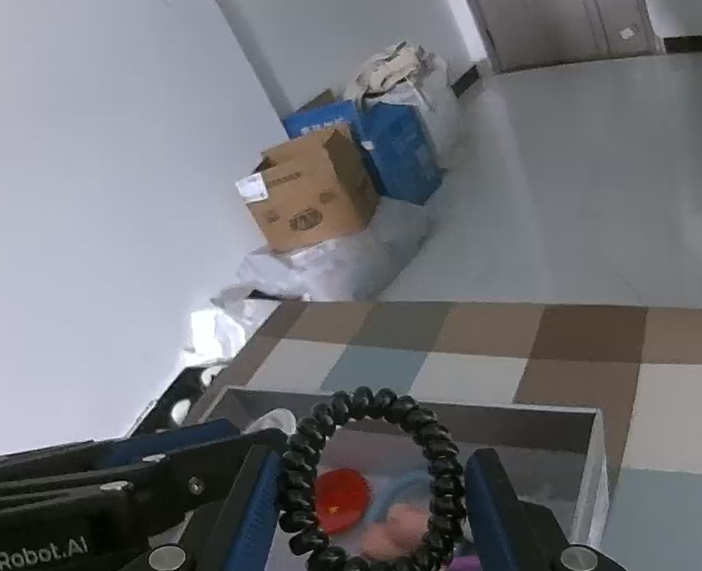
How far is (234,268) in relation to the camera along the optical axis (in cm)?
125.9

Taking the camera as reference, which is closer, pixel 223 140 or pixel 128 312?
pixel 128 312

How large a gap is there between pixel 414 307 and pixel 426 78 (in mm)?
1260

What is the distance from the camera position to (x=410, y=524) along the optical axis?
185mm

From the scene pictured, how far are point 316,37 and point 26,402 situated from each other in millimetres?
1332

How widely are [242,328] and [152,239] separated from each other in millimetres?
294

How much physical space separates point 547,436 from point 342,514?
0.11 meters

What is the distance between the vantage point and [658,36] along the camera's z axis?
68.47 inches

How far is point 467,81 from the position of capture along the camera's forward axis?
7.467ft

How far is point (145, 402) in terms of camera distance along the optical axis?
3.515 feet

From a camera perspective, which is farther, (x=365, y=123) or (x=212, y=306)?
(x=365, y=123)

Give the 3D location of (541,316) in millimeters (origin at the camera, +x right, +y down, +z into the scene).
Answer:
(112, 17, 282)

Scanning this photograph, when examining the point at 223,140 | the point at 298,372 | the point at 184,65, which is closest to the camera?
the point at 298,372

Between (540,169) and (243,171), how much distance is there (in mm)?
816

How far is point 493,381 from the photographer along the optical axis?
0.853 feet

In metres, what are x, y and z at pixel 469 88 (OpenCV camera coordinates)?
(0.558, -0.958, 2.265)

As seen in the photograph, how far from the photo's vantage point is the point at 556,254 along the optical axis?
3.312 feet

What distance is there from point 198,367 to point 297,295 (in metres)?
0.29

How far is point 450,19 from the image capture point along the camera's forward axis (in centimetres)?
215.8

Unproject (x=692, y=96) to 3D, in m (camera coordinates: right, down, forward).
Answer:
(1.153, -0.680, 1.358)

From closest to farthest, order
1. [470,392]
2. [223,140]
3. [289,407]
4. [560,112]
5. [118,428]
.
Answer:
[289,407] < [470,392] < [118,428] < [223,140] < [560,112]

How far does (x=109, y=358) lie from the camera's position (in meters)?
1.01

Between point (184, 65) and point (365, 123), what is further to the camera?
point (365, 123)
